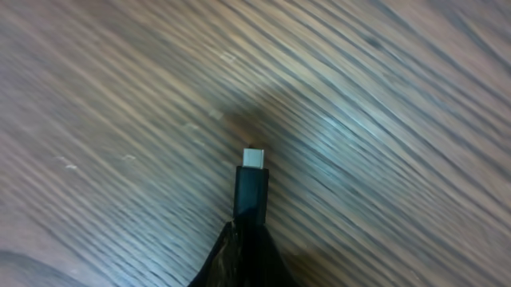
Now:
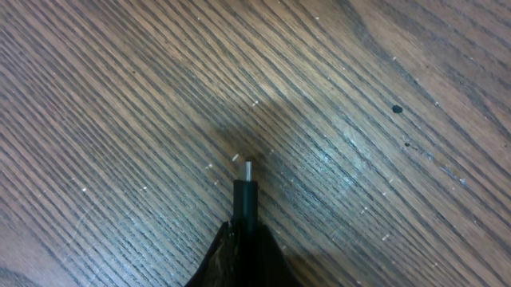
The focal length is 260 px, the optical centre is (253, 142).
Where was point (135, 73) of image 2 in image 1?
[105, 43]
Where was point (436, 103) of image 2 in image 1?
[414, 29]
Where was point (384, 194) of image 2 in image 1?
[371, 129]
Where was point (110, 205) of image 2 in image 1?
[100, 177]
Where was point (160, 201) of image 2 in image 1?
[149, 167]
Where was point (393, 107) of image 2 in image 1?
[370, 40]
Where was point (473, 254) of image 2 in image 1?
[467, 176]
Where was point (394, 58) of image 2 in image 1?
out of view
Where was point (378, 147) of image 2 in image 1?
[359, 82]
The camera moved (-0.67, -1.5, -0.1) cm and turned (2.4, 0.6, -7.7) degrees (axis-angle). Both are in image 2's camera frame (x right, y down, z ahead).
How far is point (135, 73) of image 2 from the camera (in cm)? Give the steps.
Match in image 1: (105, 43)
Lens distortion: small
With the camera's turn undone = (105, 43) rotated by (-2.4, -0.6, 7.7) degrees = (118, 36)
Parallax in y = 36 - 73 = -37 px
Pixels from centre = 36 - 142 = -106 px
Depth = (focal length × move down - pixels from centre × move ahead) / parallax = (260 × (-1.5) - (-106) × (-0.1)) / (-37) = (-390 - 10.6) / (-37) = -400.6 / (-37) = 10.8 cm
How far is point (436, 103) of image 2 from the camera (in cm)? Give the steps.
Match in image 1: (414, 29)
Lens distortion: small
With the camera's turn undone = (414, 29) rotated by (-2.4, -0.6, 7.7) degrees = (420, 64)
Parallax in y = 64 - 103 = -39 px
Pixels from centre = 64 - 142 = -78 px
Depth = (focal length × move down - pixels from centre × move ahead) / parallax = (260 × (-1.5) - (-78) × (-0.1)) / (-39) = (-390 - 7.8) / (-39) = -397.8 / (-39) = 10.2 cm
